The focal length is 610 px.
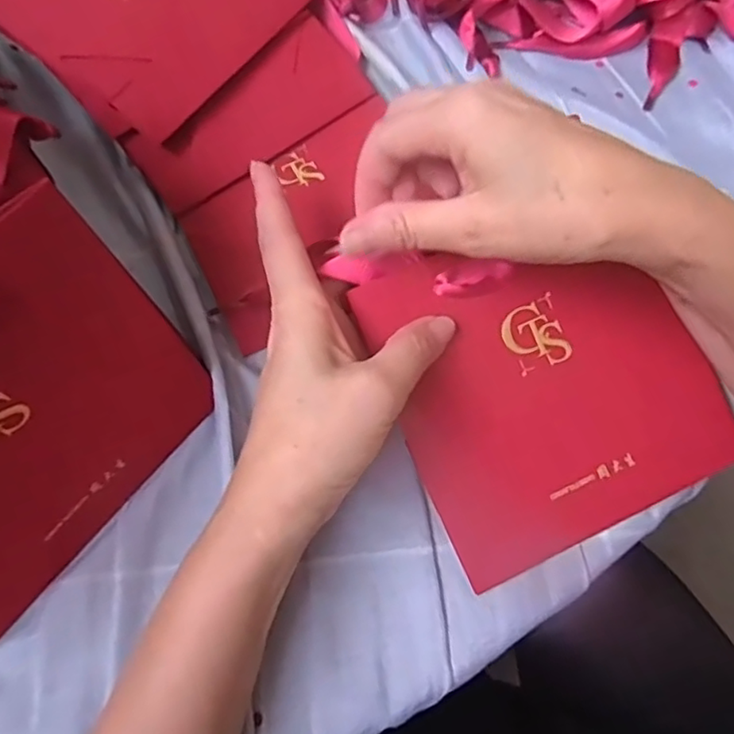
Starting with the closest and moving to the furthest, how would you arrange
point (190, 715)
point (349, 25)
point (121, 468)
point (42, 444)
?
1. point (190, 715)
2. point (42, 444)
3. point (121, 468)
4. point (349, 25)

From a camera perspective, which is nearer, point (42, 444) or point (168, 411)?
point (42, 444)

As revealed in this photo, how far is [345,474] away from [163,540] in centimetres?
10.1

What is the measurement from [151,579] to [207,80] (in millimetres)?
264

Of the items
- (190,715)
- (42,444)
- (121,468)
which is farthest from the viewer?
(121,468)

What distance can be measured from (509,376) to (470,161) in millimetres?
100

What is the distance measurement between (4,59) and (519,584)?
0.417 m

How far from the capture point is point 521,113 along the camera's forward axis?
21.4cm

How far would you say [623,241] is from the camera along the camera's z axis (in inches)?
8.25

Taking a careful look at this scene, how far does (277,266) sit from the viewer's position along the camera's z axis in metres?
0.247

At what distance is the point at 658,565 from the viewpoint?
585 millimetres

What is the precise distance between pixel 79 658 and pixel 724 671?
51.6 centimetres

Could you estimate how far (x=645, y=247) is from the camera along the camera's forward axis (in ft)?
0.689

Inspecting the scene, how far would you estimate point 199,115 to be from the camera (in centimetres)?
33.9

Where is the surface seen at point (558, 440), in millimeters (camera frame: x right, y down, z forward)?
(84, 32, 278)

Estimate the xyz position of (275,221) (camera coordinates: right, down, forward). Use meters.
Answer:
(-0.039, -0.062, 0.255)

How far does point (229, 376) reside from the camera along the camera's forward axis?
0.965 feet

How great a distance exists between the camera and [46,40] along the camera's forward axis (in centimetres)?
32.1

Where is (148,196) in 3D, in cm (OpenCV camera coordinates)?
(-12.2, -9.5, 33.1)

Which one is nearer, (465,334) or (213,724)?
(213,724)

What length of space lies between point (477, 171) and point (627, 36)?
0.792 feet

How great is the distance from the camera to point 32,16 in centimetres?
32.3

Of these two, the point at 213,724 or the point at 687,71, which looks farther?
the point at 687,71
